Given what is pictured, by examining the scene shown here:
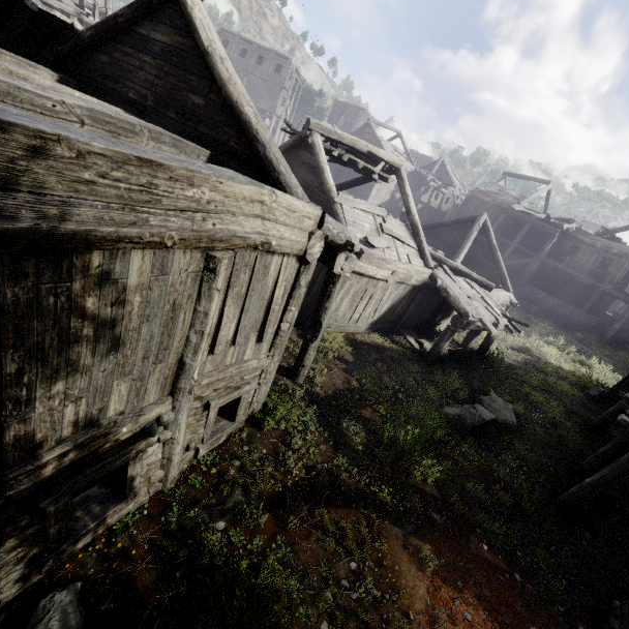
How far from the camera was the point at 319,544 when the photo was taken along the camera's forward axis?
19.0 ft

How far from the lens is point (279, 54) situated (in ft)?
123

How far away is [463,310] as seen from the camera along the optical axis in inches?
512

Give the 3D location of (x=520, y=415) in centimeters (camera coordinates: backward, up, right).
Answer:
(-1283, -387, 791)

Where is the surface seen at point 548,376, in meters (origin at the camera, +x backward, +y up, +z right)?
(-16.84, -3.09, 11.78)

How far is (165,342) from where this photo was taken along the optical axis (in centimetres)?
397

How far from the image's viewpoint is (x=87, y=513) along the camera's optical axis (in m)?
4.44

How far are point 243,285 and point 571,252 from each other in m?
39.5

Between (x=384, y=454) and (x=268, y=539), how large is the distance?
3616 mm

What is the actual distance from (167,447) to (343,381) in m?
6.14

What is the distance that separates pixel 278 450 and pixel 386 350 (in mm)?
7168

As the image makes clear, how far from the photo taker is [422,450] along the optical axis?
28.3 feet

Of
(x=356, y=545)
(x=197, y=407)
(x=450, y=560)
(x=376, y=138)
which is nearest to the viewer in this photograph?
(x=197, y=407)

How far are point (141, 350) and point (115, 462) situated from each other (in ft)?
5.34

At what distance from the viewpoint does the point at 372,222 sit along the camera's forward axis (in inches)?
493

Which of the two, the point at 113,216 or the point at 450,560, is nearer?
the point at 113,216

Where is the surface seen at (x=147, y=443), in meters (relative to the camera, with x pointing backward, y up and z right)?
(-4.51, -1.77, -2.30)

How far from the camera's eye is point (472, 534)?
24.0ft

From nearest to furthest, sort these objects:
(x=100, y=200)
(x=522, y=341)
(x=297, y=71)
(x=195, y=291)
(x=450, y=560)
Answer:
(x=100, y=200) → (x=195, y=291) → (x=450, y=560) → (x=522, y=341) → (x=297, y=71)

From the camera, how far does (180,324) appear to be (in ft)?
13.2

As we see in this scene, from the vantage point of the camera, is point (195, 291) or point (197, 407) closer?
point (195, 291)

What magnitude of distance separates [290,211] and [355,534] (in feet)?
19.4

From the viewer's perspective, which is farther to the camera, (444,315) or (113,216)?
(444,315)
